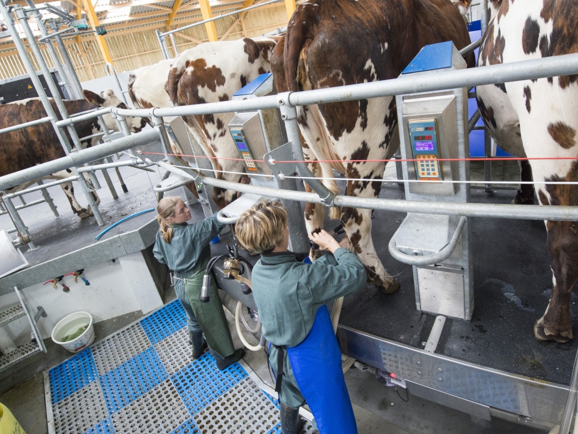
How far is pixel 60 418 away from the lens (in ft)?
9.40

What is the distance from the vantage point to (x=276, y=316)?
182 cm

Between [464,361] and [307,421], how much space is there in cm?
115

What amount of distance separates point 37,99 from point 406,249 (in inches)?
198

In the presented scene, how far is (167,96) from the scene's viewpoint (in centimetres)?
446

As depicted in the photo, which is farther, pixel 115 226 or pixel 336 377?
pixel 115 226

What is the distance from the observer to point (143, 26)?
1932 cm

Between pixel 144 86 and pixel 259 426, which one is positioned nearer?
pixel 259 426

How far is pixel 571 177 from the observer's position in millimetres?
1658

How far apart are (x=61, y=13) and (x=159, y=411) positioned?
470 cm

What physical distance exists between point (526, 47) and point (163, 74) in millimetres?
3821

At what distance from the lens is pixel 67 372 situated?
336 cm

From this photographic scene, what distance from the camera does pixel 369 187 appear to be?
248 centimetres

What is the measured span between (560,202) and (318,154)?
130 centimetres

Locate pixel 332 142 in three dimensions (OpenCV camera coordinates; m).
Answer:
(0.26, -0.45, 2.31)

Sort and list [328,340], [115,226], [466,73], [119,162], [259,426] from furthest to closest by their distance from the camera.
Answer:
[115,226], [119,162], [259,426], [328,340], [466,73]

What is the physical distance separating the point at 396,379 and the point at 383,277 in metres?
0.62

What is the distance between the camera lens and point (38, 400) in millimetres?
3106

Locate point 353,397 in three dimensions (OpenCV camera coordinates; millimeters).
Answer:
(448, 1285, 2727)

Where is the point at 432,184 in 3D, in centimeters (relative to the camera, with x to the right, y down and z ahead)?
(68, -16, 189)

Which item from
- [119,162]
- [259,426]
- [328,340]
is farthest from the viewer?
[119,162]

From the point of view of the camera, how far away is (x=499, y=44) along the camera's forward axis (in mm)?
2014

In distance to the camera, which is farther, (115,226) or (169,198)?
(115,226)
